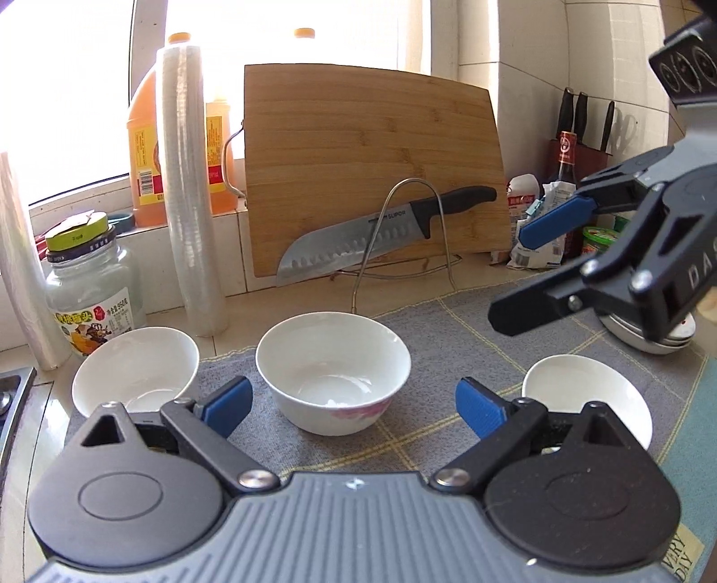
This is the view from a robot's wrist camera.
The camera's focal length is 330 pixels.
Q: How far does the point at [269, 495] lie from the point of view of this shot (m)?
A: I'd estimate 0.050 meters.
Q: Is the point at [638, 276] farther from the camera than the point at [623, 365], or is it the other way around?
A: Farther: the point at [623, 365]
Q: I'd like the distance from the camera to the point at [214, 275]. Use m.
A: Close to 0.319 meters.
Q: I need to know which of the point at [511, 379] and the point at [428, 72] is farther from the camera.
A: The point at [428, 72], I'd say.
